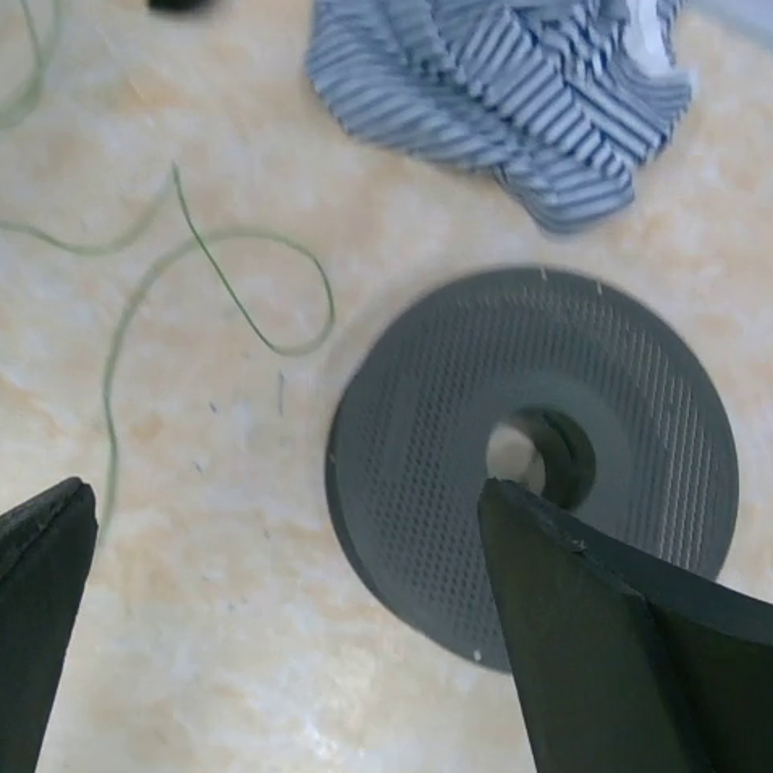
1. Would telling the robot to swing its gripper rightward in the camera frame send it away from it or toward it, with respect to the perforated dark round spool at [524, 340]?
toward it
2. Would the centre of the photo get closer to the perforated dark round spool at [524, 340] if the perforated dark round spool at [524, 340] were nudged slightly rightward?
no
